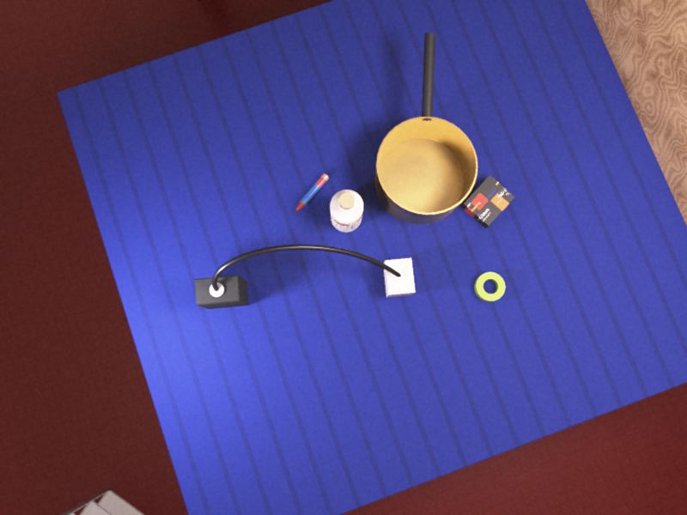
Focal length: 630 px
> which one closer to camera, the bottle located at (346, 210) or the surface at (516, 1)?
Going with the bottle located at (346, 210).
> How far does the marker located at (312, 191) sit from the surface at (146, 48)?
Around 1.3 m, point to point.
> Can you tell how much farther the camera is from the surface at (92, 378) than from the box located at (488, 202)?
My estimate is 0.8 m.
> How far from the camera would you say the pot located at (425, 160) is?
The depth is 1.4 m.
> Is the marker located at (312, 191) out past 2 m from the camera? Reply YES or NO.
NO.
